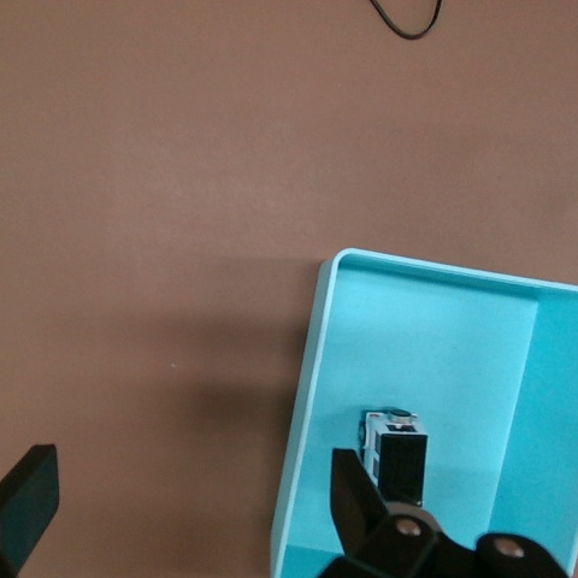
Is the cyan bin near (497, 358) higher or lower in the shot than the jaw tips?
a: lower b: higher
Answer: b
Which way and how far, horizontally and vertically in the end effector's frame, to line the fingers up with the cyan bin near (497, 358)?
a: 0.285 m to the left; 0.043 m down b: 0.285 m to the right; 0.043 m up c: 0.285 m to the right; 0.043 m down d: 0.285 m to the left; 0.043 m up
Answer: c
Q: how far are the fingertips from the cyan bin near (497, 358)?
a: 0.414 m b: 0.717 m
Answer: a
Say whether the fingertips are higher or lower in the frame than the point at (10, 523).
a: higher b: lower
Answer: a
